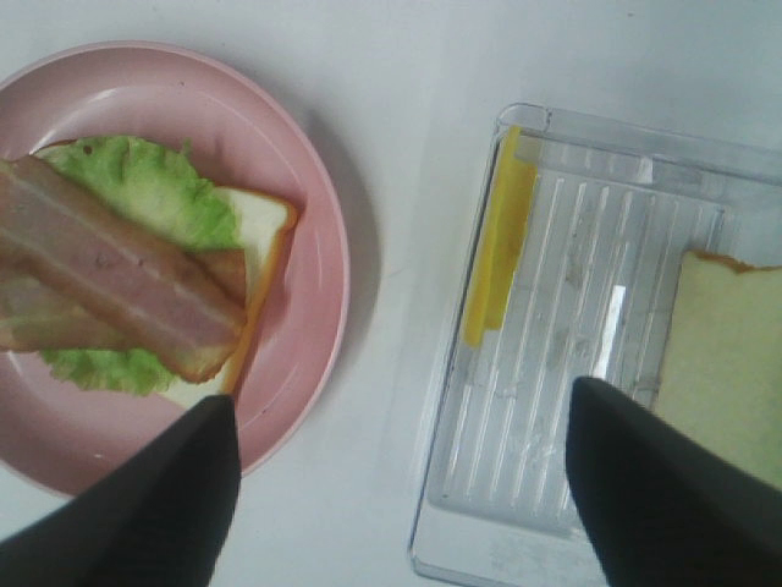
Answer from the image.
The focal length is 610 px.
Does the ray from the fingers go within 5 centimetres of the bacon strip @ [135, 280]? Answer yes or no.
No
Does the ray from the fingers go within 5 centimetres of the lettuce @ [148, 182]? Answer yes or no.
No
How deep is the bacon strip @ [135, 280] relative to the fingertips, in the gripper's pointing direction (centimeters)?
15.7 centimetres
Looking at this photo, what's the depth of the lettuce @ [148, 182] (centimeters)?
27.9 centimetres
